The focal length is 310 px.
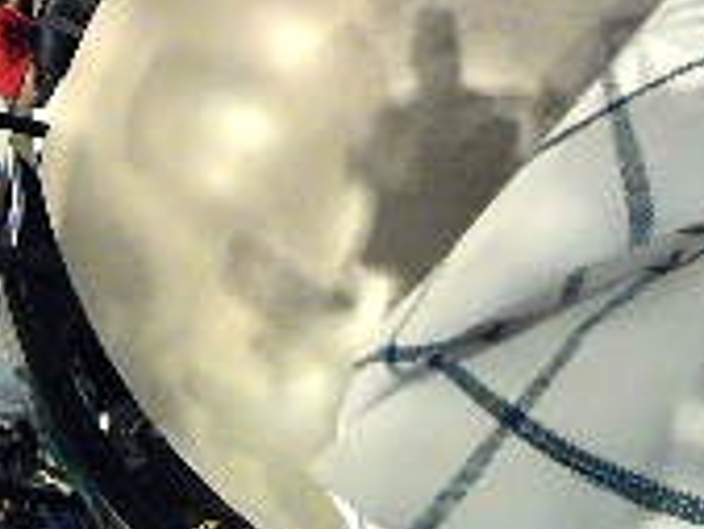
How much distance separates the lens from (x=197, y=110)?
152mm

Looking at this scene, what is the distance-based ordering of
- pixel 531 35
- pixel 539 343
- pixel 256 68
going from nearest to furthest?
pixel 539 343 → pixel 531 35 → pixel 256 68

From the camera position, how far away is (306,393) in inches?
5.56

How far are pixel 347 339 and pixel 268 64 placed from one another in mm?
130

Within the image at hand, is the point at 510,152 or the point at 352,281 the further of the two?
the point at 352,281

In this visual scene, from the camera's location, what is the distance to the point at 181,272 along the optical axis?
0.17 meters

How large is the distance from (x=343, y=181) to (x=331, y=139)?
0.061 ft

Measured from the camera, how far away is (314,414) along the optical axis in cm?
14.1

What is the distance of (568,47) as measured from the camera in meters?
0.08

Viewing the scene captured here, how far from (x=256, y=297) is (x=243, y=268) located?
0.57 inches

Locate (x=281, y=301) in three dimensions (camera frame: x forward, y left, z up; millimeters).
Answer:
(140, 31, -17)

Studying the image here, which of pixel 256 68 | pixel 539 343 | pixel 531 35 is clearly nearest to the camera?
pixel 539 343

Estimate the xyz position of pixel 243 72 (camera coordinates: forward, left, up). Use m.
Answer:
(0.137, 0.059, 0.092)

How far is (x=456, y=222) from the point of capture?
10.5cm

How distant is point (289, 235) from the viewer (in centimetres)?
13.4

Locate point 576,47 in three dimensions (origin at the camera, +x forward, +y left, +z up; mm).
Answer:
(75, -81, 75)

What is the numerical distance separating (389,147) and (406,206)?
0.077 ft

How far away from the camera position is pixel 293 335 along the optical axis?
5.48 inches

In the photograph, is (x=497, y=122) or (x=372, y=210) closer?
(x=497, y=122)

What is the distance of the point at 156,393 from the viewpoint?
0.20 metres

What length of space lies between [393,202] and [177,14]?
0.680 ft

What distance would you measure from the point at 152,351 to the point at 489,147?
0.739 feet

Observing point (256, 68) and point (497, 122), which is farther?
point (256, 68)
